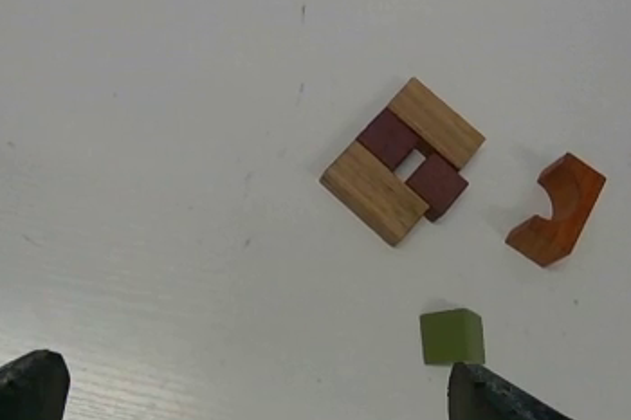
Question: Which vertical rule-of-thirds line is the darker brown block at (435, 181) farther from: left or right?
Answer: Left

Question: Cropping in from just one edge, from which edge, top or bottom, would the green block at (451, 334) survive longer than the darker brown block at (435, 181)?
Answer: Top

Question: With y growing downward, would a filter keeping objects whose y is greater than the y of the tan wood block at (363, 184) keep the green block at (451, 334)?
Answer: Yes

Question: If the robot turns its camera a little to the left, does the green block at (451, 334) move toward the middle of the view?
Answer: No

